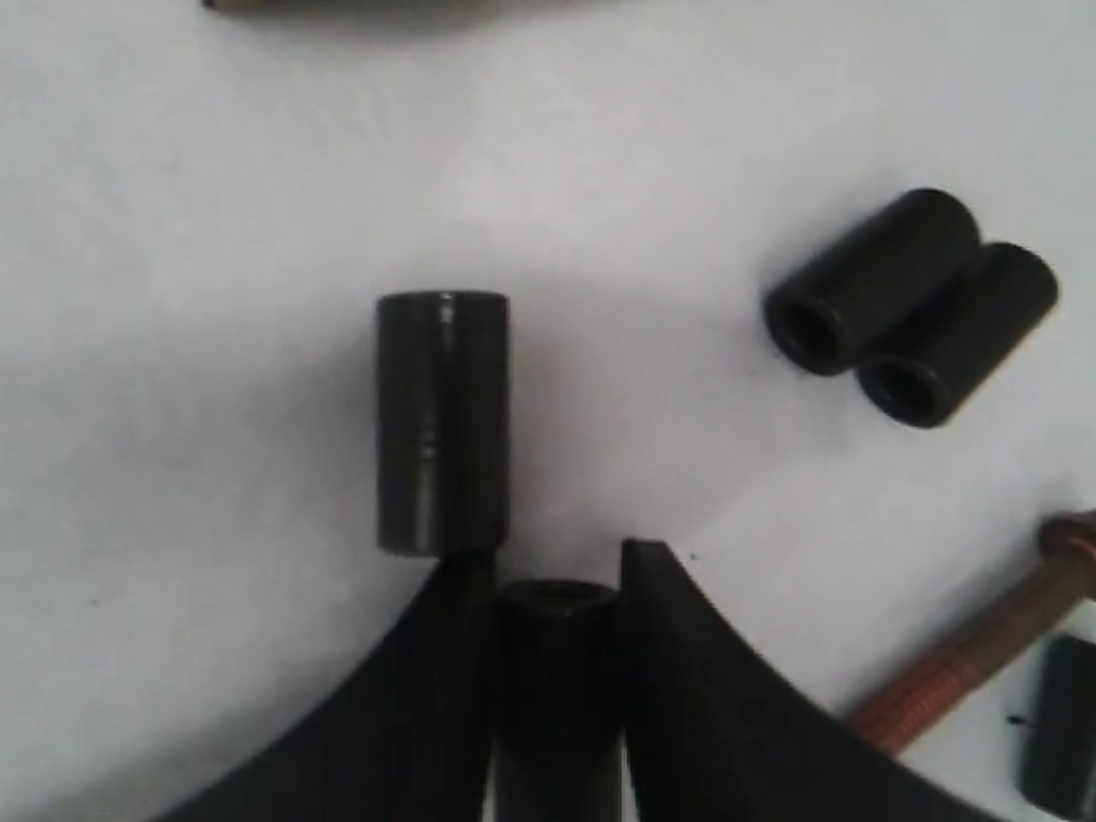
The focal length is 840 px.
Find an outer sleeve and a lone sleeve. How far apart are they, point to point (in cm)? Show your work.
Outer sleeve: at (1062, 737), depth ≈ 15.7 cm
Lone sleeve: at (442, 420), depth ≈ 10.5 cm
Offset in the image plane ≈ 12.4 cm
Depth offset = 15.7 − 10.5 = 5.2 cm
Distance = √(offset in the image plane² + depth offset²) = √(12.4² + 5.2²) = 13.4 cm
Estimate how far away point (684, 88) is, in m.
0.134
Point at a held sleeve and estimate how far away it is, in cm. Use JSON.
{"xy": [557, 685], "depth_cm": 10.3}
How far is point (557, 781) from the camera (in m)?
0.103
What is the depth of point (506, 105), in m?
0.122
